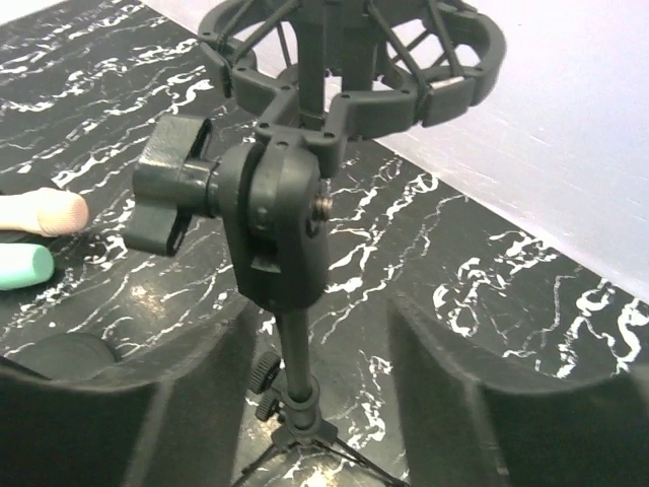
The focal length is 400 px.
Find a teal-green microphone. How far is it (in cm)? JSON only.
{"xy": [25, 263], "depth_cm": 36.9}
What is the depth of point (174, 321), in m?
0.383
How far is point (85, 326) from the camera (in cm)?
37.8
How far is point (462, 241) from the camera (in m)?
0.440
